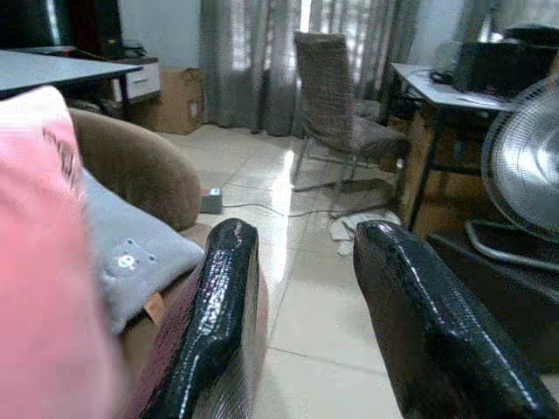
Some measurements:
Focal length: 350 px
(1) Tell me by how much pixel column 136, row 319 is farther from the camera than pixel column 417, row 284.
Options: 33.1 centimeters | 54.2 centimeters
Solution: 54.2 centimeters
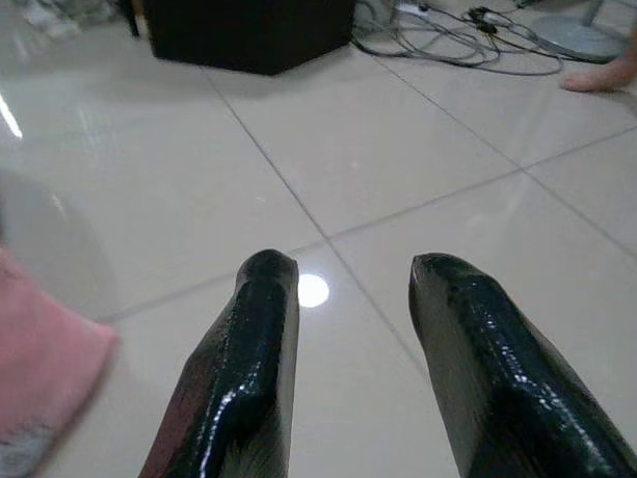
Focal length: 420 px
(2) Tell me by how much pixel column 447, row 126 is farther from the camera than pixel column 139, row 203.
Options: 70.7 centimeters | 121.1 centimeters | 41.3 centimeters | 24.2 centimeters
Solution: 24.2 centimeters
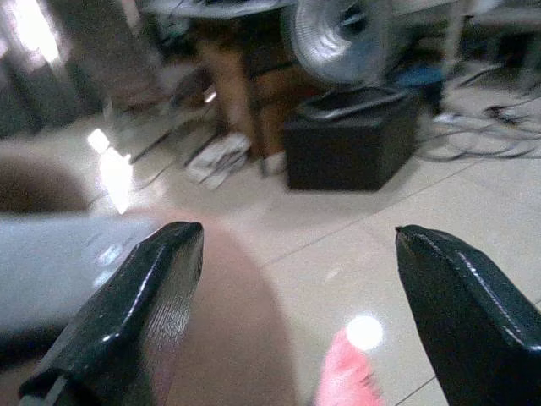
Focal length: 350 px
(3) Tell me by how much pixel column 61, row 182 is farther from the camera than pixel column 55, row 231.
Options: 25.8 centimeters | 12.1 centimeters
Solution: 25.8 centimeters
